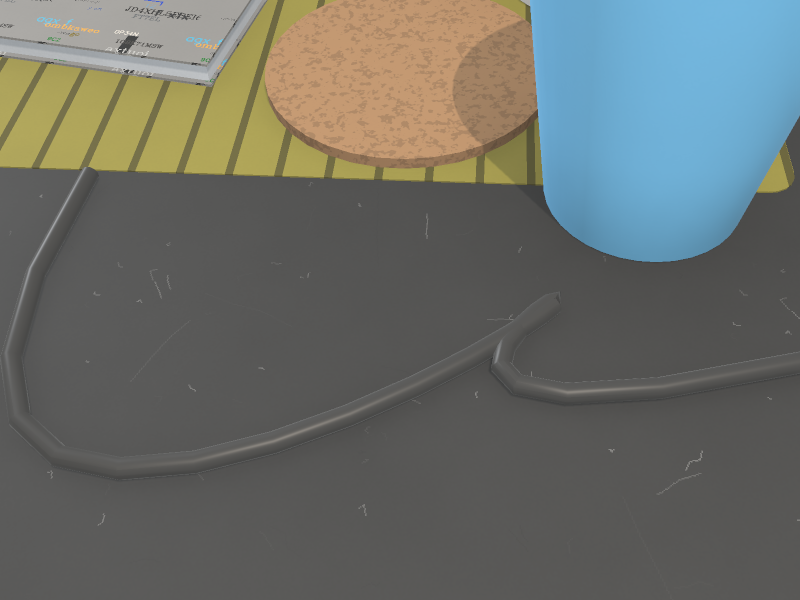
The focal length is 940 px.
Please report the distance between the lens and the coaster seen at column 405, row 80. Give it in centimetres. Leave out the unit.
32.2
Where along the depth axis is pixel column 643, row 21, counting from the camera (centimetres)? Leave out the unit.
20.2
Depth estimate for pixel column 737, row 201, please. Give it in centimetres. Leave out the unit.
25.4
